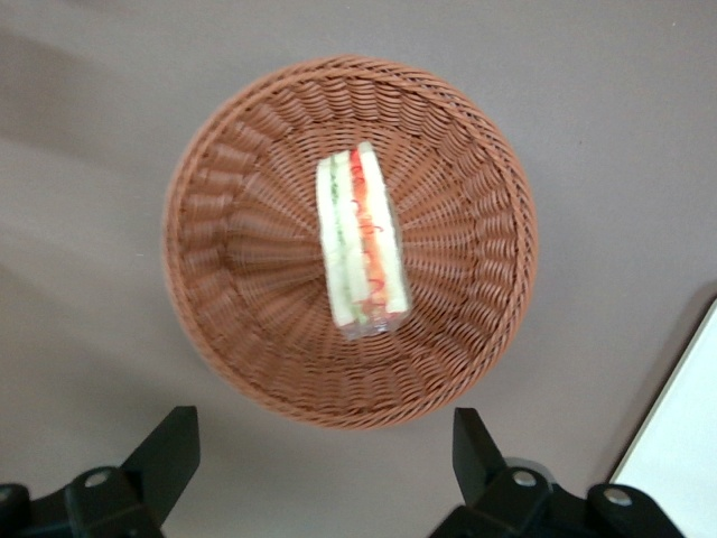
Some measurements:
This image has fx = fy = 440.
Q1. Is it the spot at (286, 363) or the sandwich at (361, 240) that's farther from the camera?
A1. the spot at (286, 363)

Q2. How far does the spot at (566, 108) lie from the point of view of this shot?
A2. 36.2 cm

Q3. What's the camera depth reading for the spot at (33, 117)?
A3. 38.0 cm

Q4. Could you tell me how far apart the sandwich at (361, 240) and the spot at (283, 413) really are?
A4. 17.6 cm

